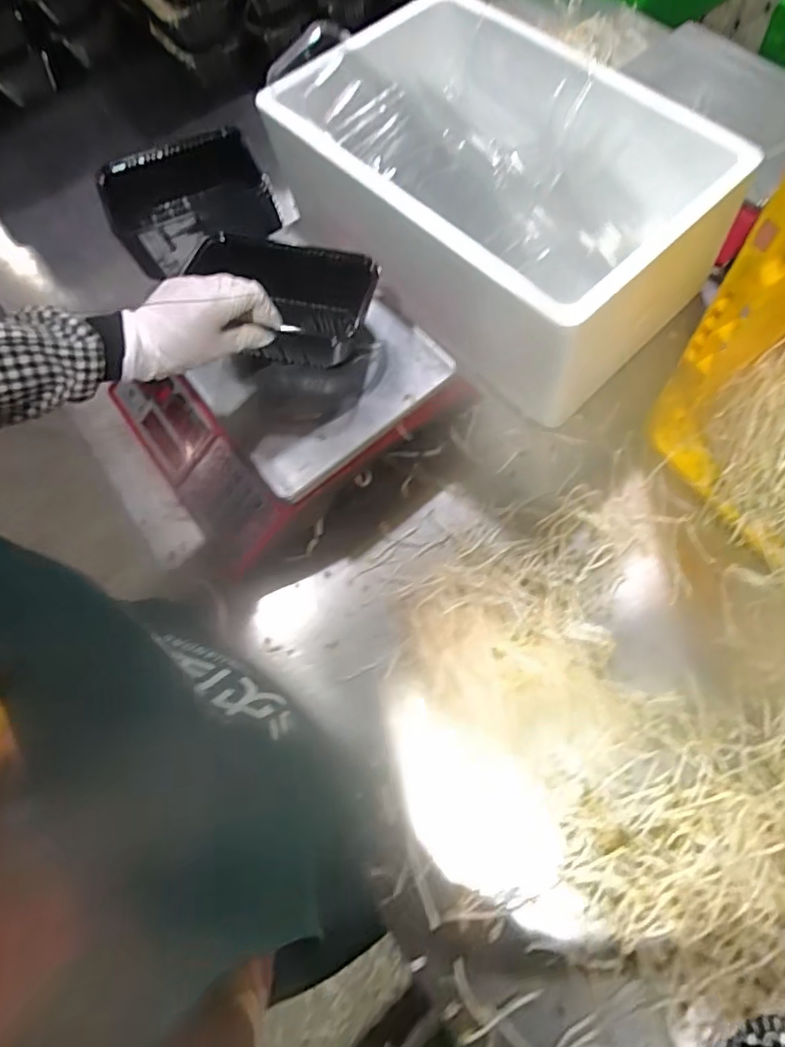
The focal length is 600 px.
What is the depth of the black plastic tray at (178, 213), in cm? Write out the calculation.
Edges: (113, 234), (263, 172)
Real size ≈ 19.8 cm
Size in pixels = √((263 − 113)² + (234 − 172)²) = 162 px
Depth = focal length × real size / size in pixels = 600 × 19.8 / 162 = 73.3 cm
